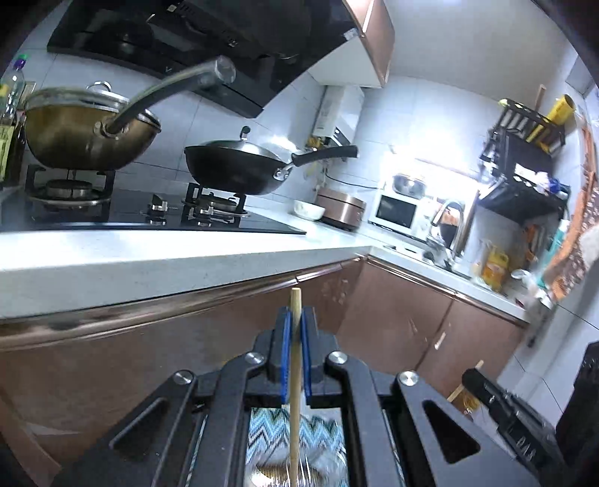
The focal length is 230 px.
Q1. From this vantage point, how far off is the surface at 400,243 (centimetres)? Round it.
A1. 141 cm

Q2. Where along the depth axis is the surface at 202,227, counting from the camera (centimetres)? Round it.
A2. 34 cm

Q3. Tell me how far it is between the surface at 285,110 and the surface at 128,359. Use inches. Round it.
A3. 48 in

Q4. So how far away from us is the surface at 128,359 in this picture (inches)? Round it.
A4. 8 in

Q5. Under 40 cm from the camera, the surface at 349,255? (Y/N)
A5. N

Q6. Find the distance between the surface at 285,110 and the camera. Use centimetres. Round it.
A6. 104 cm

